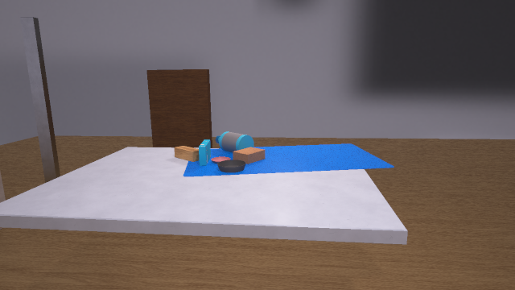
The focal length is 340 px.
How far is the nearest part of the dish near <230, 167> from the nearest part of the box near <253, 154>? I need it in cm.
2.9
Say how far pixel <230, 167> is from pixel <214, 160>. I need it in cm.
14.8
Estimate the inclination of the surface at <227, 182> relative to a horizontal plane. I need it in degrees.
0
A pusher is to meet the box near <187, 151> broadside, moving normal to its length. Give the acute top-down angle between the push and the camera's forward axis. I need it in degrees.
42
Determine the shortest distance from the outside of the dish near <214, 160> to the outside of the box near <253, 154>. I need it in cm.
0.9
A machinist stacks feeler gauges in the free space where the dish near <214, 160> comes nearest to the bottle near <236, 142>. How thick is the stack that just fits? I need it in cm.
5.2
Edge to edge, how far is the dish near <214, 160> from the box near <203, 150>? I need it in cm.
1.0
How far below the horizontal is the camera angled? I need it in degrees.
12
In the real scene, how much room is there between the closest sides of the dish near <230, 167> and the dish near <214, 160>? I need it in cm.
2.3
